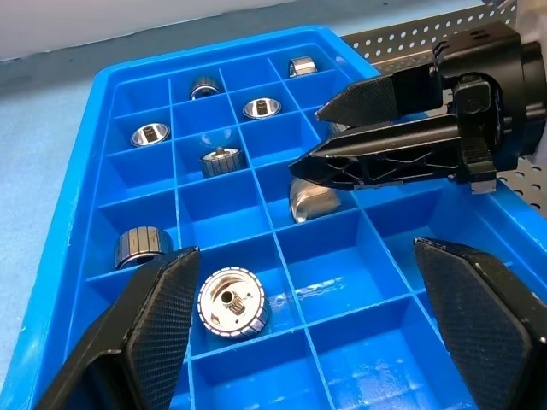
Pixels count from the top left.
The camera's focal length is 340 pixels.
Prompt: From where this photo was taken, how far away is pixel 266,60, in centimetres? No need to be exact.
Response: 32 cm.

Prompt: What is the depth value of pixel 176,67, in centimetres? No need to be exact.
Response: 31 cm.

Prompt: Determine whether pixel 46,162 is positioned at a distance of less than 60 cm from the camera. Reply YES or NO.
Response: YES.

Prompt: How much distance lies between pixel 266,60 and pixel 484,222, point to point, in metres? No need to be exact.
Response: 0.24 m.

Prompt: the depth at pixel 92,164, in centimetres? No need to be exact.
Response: 22 cm.

